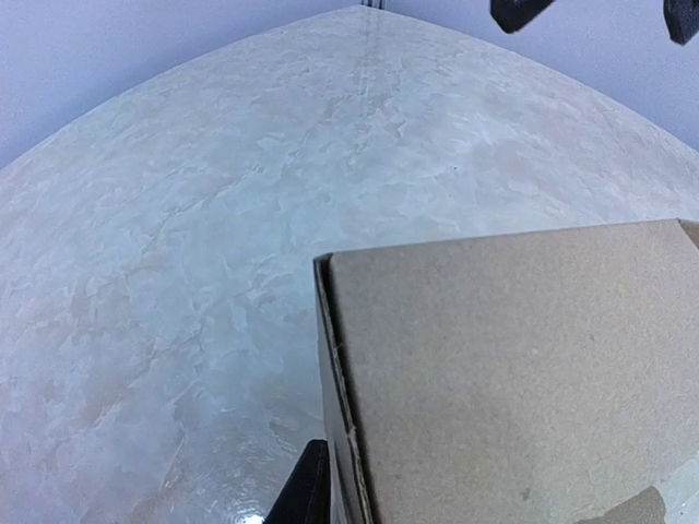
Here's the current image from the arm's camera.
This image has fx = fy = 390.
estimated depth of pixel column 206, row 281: 0.19 metres.
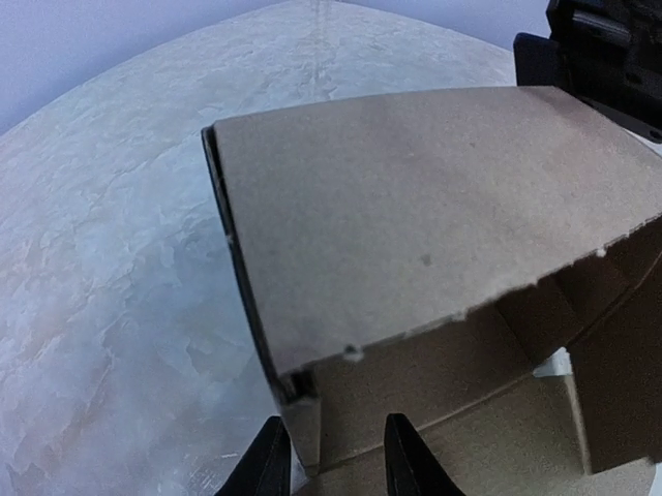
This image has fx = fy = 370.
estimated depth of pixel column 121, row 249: 0.18 metres.
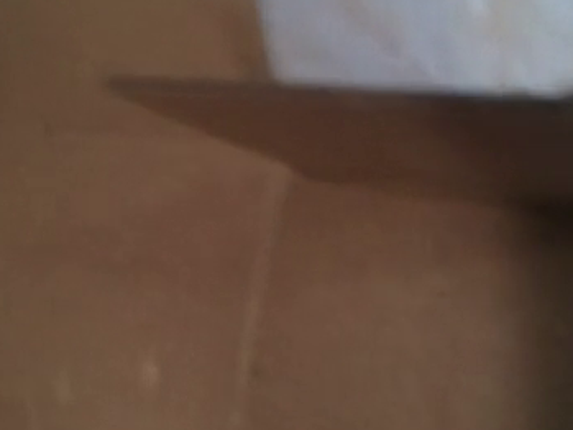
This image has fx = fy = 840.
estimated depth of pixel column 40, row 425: 0.16 metres.
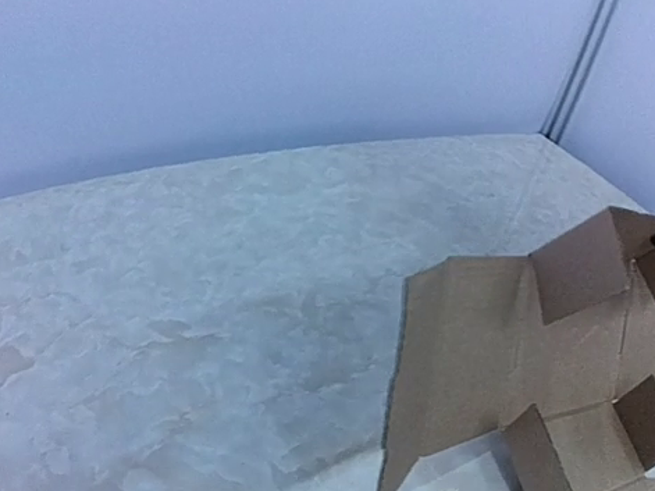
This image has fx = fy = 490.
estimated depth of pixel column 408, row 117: 0.62 metres.
